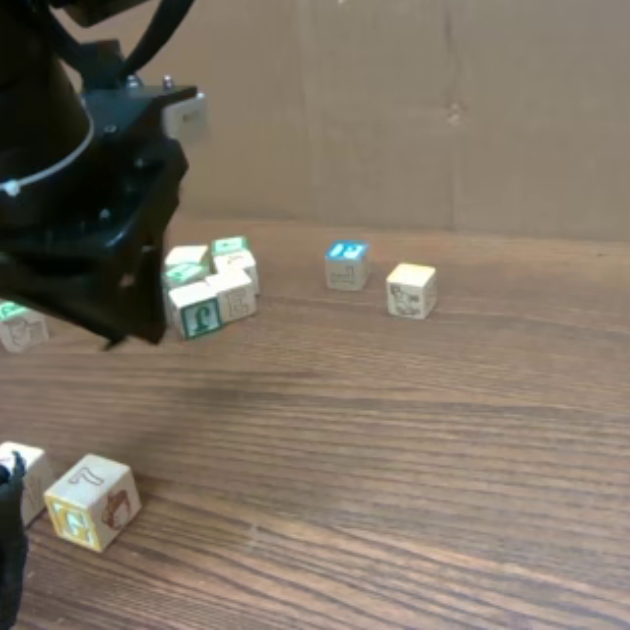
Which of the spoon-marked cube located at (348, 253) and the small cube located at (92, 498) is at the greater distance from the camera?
The spoon-marked cube.
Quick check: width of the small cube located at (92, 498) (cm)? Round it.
Around 5cm.
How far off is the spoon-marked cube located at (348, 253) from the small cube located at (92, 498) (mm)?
Around 283mm.
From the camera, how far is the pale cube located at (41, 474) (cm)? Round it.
Around 35cm.
